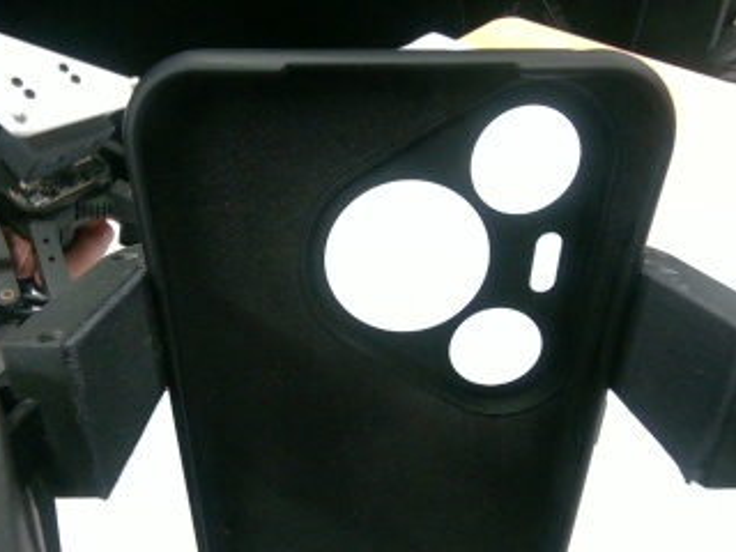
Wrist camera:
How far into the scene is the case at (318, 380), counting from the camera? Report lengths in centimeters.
around 9.0 centimeters
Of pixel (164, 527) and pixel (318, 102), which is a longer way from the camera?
pixel (164, 527)
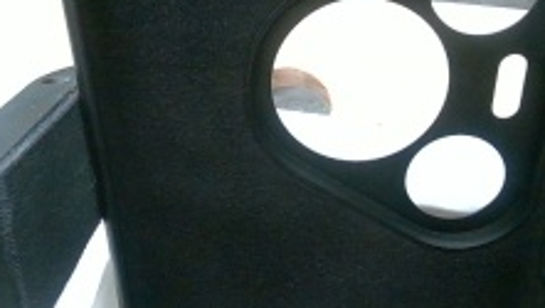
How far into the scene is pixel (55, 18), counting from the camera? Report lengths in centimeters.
around 31.5 centimeters
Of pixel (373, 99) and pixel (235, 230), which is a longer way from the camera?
pixel (373, 99)
